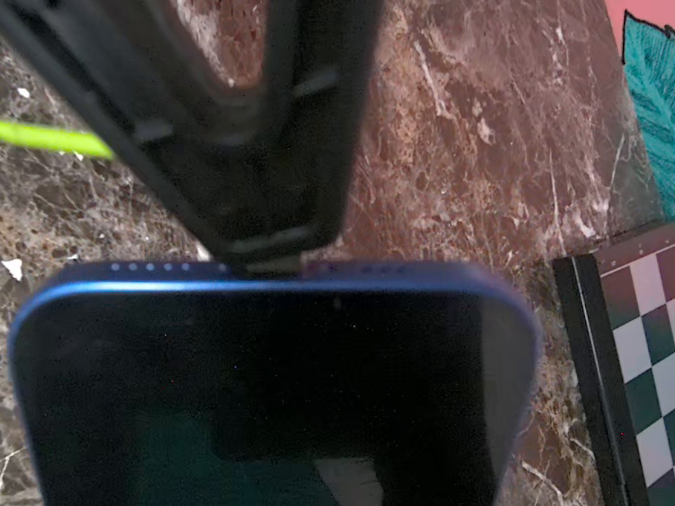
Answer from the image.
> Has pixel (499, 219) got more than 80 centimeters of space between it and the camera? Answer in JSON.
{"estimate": false}
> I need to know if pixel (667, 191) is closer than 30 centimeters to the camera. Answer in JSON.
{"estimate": false}
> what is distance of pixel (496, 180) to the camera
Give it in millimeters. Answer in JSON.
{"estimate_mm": 339}
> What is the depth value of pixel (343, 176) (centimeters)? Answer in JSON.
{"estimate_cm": 5.1}
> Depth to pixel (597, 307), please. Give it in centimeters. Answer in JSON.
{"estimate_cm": 34.0}
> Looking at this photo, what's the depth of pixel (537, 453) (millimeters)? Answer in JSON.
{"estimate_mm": 330}
